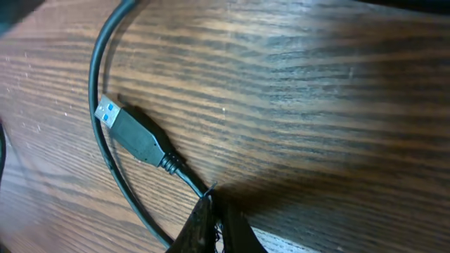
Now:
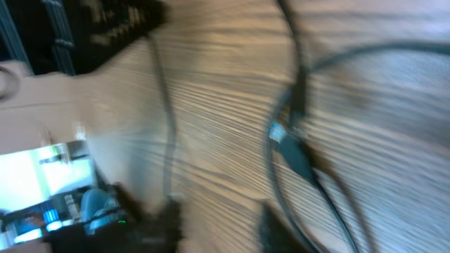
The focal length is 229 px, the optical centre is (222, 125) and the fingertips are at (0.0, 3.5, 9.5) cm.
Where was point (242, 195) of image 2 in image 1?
[93, 199]
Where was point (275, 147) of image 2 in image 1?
[108, 133]
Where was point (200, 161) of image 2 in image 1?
[43, 165]
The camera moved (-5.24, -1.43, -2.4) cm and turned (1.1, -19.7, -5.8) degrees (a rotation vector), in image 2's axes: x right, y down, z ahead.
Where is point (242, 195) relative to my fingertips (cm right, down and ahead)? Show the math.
Match in image 1: (93, 199)
Lens distortion: small
Corrected for the turn = (93, 199) rotated by (-1.1, 19.7, 5.8) degrees = (176, 186)
Shift in x = 176 - 242 = -66 px
Pixels from centre = 176 - 222 = -46 px
Depth = (focal length * move right - pixels from centre * move ahead) / shift = (229 * (-5.24) - (-46) * (-2.4)) / (-66) = (-1199.96 - 110.4) / (-66) = -1310.36 / (-66) = 19.9 cm
Right of the camera = (x - centre x) * depth / focal length = (242 - 222) * 19.9 / 229 = 1.7 cm
Down from the camera = (y - centre y) * depth / focal length = (195 - 125) * 19.9 / 229 = 6.1 cm
From the fingertips = (right, down, depth) - fingertips = (1.7, 6.1, 19.9) - (0.0, 3.5, 9.5) = (1.7, 2.6, 10.4) cm
Would closing now pinch that exact spot? no
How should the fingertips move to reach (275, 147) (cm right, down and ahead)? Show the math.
Match in image 1: (108, 133)
Lens distortion: small
Corrected for the turn = (108, 133) rotated by (-1.1, 19.7, 5.8) degrees = (194, 130)
Shift in x = 194 - 275 = -81 px
Pixels from centre = 194 - 222 = -28 px
Depth = (focal length * move right - pixels from centre * move ahead) / shift = (229 * (-5.24) - (-28) * (-2.4)) / (-81) = (-1199.96 - 67.2) / (-81) = -1267.16 / (-81) = 15.6 cm
Right of the camera = (x - centre x) * depth / focal length = (275 - 222) * 15.6 / 229 = 3.6 cm
Down from the camera = (y - centre y) * depth / focal length = (147 - 125) * 15.6 / 229 = 1.5 cm
From the fingertips = (right, down, depth) - fingertips = (3.6, 1.5, 15.6) - (0.0, 3.5, 9.5) = (3.6, -2.0, 6.1) cm
Would closing now pinch that exact spot? no
